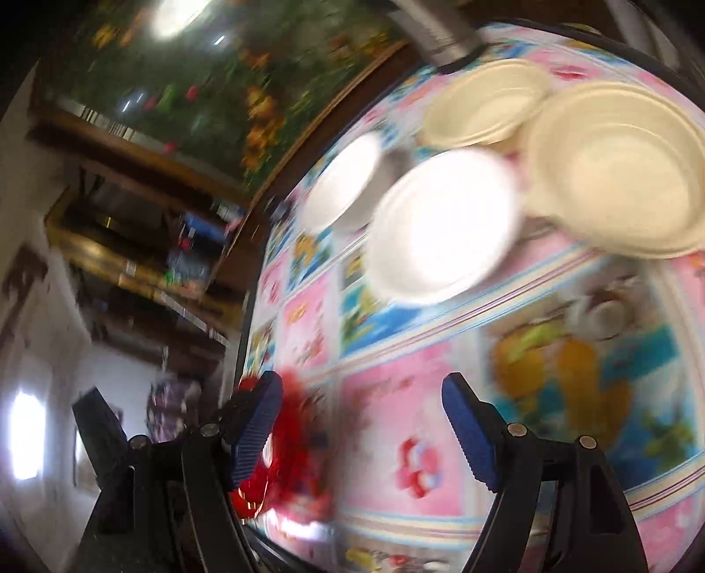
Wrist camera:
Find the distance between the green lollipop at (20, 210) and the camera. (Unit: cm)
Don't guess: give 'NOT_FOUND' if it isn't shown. NOT_FOUND
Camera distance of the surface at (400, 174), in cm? Maybe 31 cm.
